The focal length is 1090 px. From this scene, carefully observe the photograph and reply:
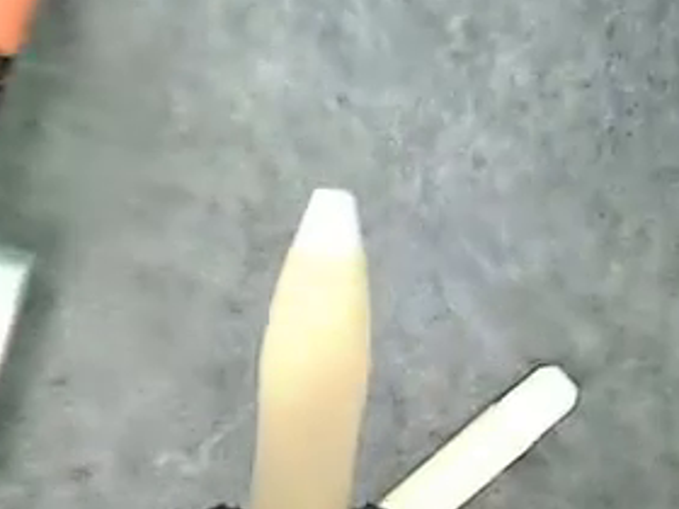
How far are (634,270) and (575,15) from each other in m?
0.053

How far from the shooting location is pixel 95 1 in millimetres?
221

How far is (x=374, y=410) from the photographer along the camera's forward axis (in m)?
0.236

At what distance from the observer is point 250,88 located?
0.223 m

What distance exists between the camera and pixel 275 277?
23.0cm

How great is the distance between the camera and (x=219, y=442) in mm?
238

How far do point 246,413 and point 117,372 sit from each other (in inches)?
1.14

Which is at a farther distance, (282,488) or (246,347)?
(246,347)

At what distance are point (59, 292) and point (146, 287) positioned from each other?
0.018 metres

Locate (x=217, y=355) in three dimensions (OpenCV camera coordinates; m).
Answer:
(-0.026, 0.022, 0.234)

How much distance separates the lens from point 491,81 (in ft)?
0.733

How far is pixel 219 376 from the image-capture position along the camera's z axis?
23.5cm

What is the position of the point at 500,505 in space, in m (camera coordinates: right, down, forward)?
(0.036, 0.056, 0.240)

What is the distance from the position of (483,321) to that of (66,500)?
101mm

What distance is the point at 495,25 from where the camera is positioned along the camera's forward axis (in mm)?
221

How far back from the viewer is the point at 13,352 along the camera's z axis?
0.770ft

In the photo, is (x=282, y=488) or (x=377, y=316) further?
(x=377, y=316)

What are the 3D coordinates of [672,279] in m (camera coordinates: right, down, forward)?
(0.071, 0.005, 0.230)

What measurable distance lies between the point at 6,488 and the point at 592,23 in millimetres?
159

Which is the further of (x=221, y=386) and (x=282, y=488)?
(x=221, y=386)

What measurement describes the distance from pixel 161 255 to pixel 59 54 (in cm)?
4.4
